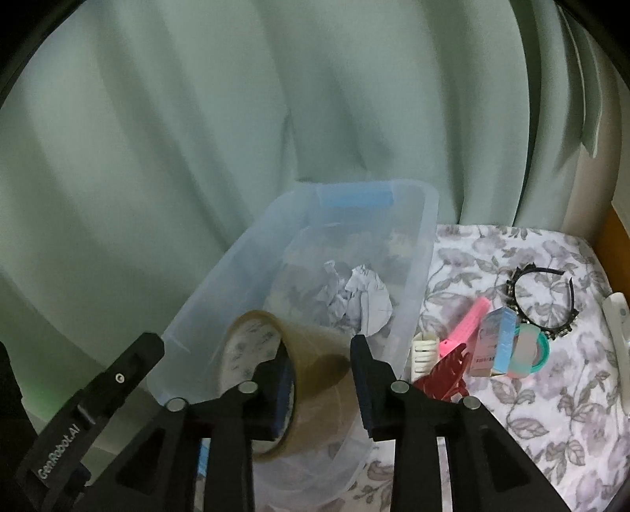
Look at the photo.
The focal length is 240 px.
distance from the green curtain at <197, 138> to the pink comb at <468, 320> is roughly 469 mm
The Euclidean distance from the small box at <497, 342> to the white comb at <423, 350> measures 85 mm.
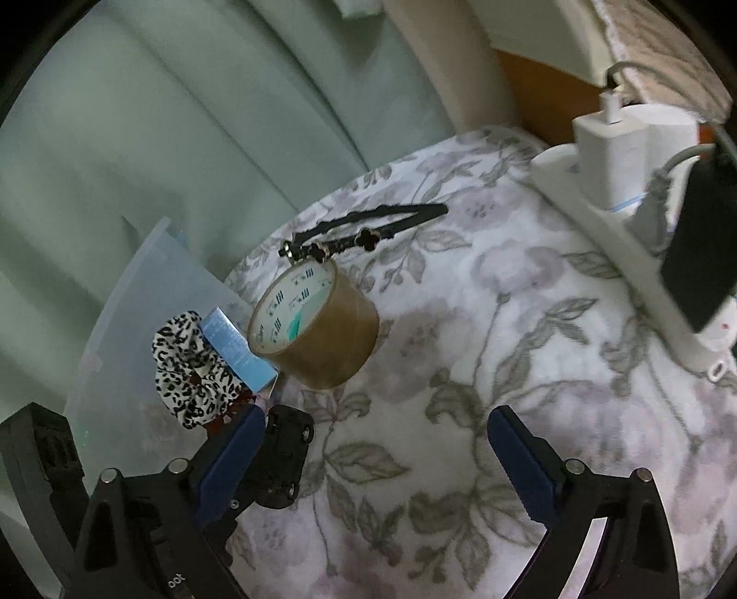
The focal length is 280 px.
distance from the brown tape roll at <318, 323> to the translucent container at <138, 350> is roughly 181 mm
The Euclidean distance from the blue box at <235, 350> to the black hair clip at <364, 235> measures 127 mm.
